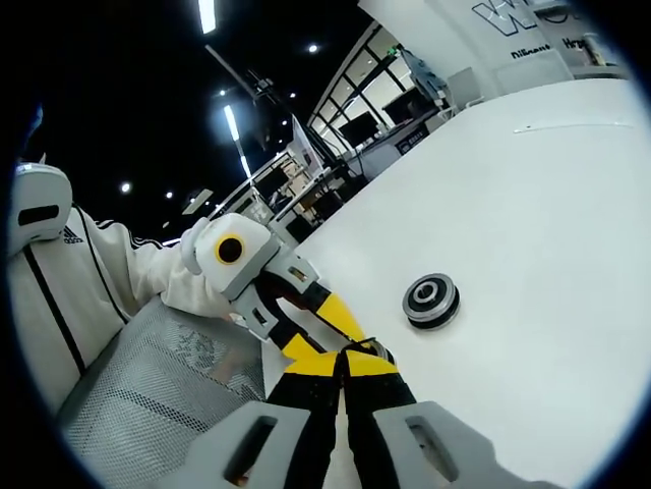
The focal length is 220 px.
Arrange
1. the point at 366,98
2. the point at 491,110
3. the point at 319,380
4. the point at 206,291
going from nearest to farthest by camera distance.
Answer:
the point at 319,380 → the point at 206,291 → the point at 491,110 → the point at 366,98

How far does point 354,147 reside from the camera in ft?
8.366

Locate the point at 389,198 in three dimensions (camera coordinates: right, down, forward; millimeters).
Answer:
(111, -106, 426)

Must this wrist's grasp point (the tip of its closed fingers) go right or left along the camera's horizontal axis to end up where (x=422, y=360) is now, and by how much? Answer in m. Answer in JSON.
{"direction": "right", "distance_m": 0.054}

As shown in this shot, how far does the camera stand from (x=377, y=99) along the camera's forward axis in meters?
3.472

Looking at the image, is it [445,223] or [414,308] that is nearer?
[414,308]

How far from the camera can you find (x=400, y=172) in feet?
1.724

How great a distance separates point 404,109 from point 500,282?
3.586m

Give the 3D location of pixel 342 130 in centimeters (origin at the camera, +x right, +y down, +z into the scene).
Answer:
(8.8, -151.6, 245.9)

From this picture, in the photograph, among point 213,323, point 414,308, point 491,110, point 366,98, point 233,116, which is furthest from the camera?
point 366,98

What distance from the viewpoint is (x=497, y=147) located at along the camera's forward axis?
0.861 feet

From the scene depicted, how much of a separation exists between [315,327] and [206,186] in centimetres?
547.1

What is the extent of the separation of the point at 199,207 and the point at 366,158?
4855 mm

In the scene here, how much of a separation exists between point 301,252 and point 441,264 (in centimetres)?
41.1

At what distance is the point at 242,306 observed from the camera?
18.8cm

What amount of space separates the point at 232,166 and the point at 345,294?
549.7cm

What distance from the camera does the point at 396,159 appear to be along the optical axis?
204.4 centimetres

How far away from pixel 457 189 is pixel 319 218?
3960mm

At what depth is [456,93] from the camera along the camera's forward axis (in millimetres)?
1527

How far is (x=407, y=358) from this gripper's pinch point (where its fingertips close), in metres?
0.049

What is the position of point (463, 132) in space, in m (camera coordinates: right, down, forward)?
(0.351, -0.321, 0.452)

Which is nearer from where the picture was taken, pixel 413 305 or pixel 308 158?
pixel 413 305

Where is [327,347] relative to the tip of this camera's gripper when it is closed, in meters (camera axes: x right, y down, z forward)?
(-0.012, 0.034, 0.071)

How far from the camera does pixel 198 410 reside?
147mm

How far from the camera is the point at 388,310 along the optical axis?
18.4cm

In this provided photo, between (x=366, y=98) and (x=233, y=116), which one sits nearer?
(x=233, y=116)

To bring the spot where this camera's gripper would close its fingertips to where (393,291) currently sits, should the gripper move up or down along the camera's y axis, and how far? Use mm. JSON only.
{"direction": "up", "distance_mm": 21}
